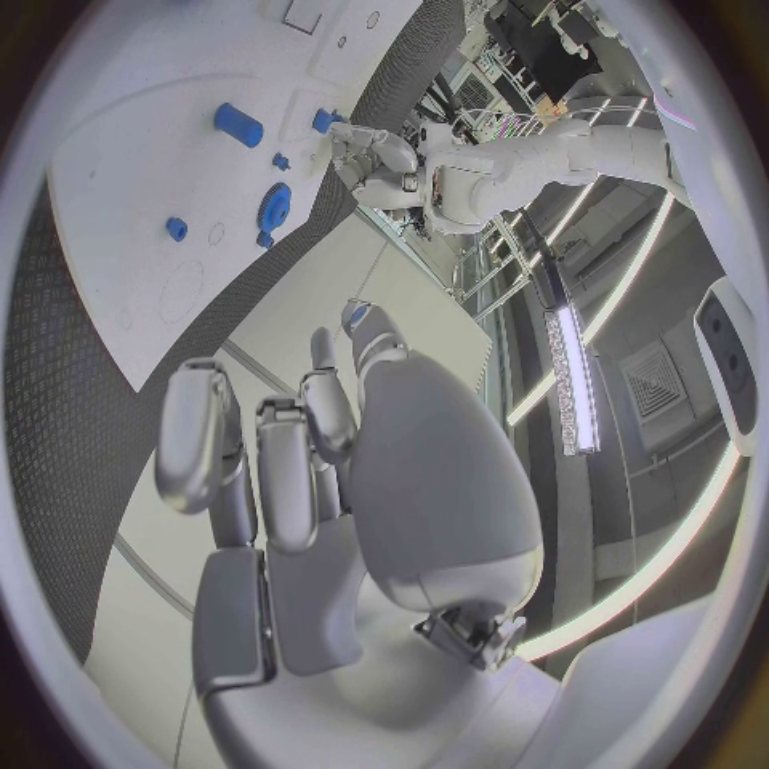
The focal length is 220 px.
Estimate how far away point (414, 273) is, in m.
1.28
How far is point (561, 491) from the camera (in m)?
1.40
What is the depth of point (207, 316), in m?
0.26
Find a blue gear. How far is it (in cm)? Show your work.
Location: (276, 205)
Endpoints: (266, 235), (283, 183)
Size in the image = √((283 - 266)² + (235 - 183)²) = 55 px
Real size ≈ 6.4 cm
Distance from the camera = focal length × real size / size in the image = 220 × 6.4 / 55 = 25.6 cm
